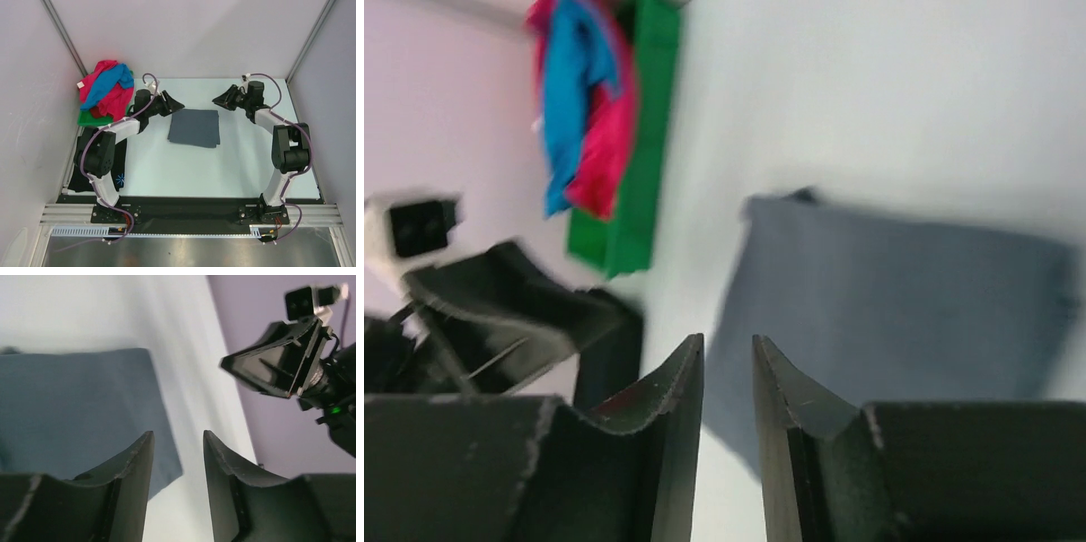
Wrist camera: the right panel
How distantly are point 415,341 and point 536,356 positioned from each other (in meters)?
0.13

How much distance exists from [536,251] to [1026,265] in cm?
75.1

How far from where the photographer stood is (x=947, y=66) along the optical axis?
0.810ft

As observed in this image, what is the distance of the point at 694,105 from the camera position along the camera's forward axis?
1.647 feet

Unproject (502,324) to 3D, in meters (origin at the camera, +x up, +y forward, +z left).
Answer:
(-0.031, 0.270, 0.140)

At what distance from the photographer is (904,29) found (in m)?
0.27

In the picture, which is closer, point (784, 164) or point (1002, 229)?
point (1002, 229)

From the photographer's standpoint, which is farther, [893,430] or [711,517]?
[711,517]

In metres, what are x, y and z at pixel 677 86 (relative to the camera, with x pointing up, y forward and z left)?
(0.231, 0.542, 0.064)

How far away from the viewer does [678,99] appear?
1.764 feet

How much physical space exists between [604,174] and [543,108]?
13.6 centimetres

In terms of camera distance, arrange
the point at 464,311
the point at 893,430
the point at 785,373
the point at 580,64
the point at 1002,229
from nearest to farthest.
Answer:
the point at 893,430 < the point at 785,373 < the point at 1002,229 < the point at 464,311 < the point at 580,64

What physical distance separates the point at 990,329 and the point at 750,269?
0.675 ft

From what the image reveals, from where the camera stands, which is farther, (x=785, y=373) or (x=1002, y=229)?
(x=1002, y=229)

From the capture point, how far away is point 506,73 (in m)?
0.69

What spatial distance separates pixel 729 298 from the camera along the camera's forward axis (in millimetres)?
409

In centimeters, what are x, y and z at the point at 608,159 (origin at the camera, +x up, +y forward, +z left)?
(14.2, 54.6, 15.1)

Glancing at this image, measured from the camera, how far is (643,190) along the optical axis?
557 millimetres

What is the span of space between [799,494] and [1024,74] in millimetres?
239

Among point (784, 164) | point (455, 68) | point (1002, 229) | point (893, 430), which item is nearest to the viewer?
point (893, 430)

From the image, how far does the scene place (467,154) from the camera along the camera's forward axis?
0.69 meters

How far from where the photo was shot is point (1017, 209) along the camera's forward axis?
0.21 m

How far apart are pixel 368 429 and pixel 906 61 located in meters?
0.31
